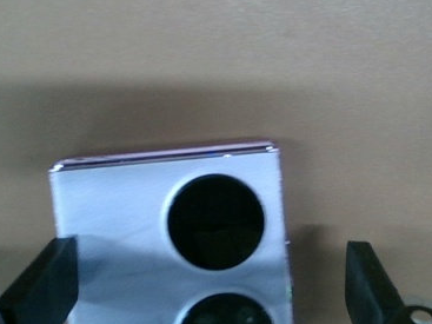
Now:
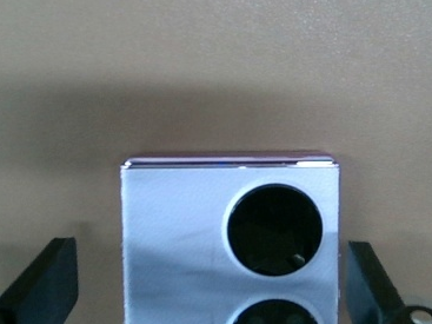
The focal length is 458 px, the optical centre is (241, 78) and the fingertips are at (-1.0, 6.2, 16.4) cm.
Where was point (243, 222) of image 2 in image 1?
[182, 216]
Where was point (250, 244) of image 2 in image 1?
[192, 239]
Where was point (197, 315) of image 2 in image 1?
[144, 316]
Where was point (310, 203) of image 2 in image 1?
[250, 191]
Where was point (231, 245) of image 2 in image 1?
[172, 241]
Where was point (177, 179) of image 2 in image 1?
[110, 178]
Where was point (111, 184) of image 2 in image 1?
[49, 188]
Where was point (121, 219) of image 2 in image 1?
[55, 223]
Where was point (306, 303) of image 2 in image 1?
[256, 295]
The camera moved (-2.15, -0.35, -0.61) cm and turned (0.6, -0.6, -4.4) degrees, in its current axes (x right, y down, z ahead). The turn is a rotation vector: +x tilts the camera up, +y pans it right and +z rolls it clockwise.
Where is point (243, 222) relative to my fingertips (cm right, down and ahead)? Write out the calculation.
In image 1: (182, 216)
Lens distortion: small
Without the rotation = (182, 216) rotated by (-0.6, 0.6, 4.4) degrees = (176, 216)
Shift in x = 176 - 243 = -67 px
Pixels from centre = 176 - 241 = -65 px
Depth = (focal length * move right - pixels from centre * move ahead) / shift = (458 * (-2.15) - (-65) * (-0.61)) / (-67) = (-984.7 - 39.65) / (-67) = -1024.35 / (-67) = 15.3 cm
Right of the camera = (x - centre x) * depth / focal length = (243 - 241) * 15.3 / 458 = 0.1 cm
Down from the camera = (y - centre y) * depth / focal length = (222 - 78) * 15.3 / 458 = 4.8 cm
From the fingertips = (right, down, depth) - fingertips = (0.1, 4.8, 15.3) - (-1.0, 6.2, 16.4) = (1.1, -1.4, -1.1) cm
Would the fingertips close on that exact spot? maybe
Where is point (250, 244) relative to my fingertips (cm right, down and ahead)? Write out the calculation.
In image 1: (192, 239)
Lens distortion: small
Without the rotation = (192, 239) rotated by (-0.6, 0.6, 4.4) degrees = (184, 240)
Shift in x = 184 - 250 = -66 px
Pixels from centre = 184 - 241 = -57 px
Depth = (focal length * move right - pixels from centre * move ahead) / shift = (458 * (-2.15) - (-57) * (-0.61)) / (-66) = (-984.7 - 34.77) / (-66) = -1019.47 / (-66) = 15.4 cm
Right of the camera = (x - centre x) * depth / focal length = (250 - 241) * 15.4 / 458 = 0.3 cm
Down from the camera = (y - centre y) * depth / focal length = (244 - 78) * 15.4 / 458 = 5.6 cm
From the fingertips = (right, down, depth) - fingertips = (0.3, 5.6, 15.4) - (-1.0, 6.2, 16.4) = (1.3, -0.6, -1.0) cm
Would the fingertips close on that exact spot? yes
